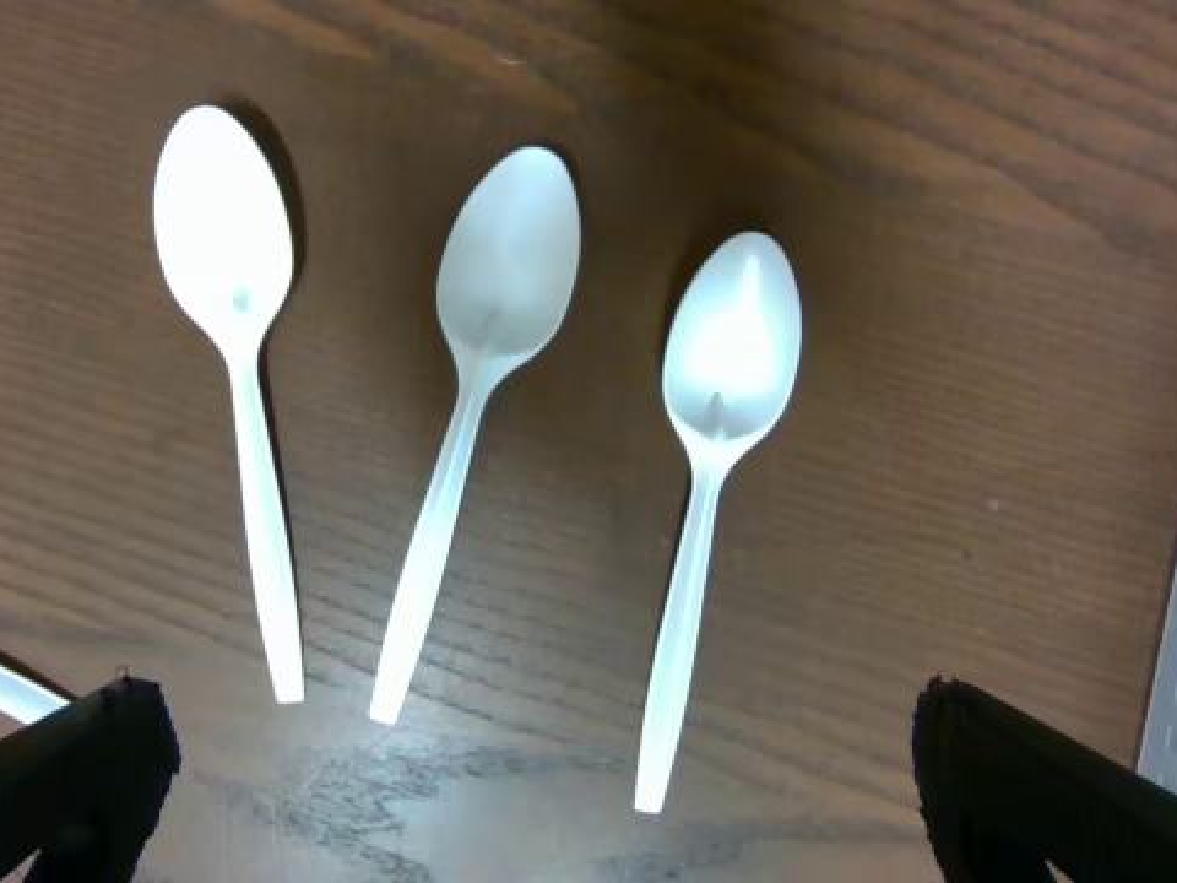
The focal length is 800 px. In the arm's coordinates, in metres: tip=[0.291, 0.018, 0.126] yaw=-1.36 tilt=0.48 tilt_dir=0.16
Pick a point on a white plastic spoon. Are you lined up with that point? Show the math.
White plastic spoon: pixel (224, 234)
Spot straight below the gripper: (516, 567)
Gap right in the image ≈ -0.083 m
Gap up in the image ≈ 0.093 m
Image right, in the arm's axes = (cos(yaw), sin(yaw)) = (cos(-1.36), sin(-1.36)) = (0.209, -0.978)
Image up, in the arm's axes = (-sin(yaw), cos(yaw)) = (0.978, 0.209)
Move = gap right * image right + gap up * image up = -0.083 * (0.209, -0.978) + 0.093 * (0.978, 0.209) = (0.074, 0.101) m
Goal = tip + move = (0.291, 0.018) + (0.074, 0.101) = (0.365, 0.119) m
Length of the move = sqrt(0.074^2 + 0.101^2) = 0.125 m
Lined up (within 0.02 m)? 0.125 >= 0.02, so no
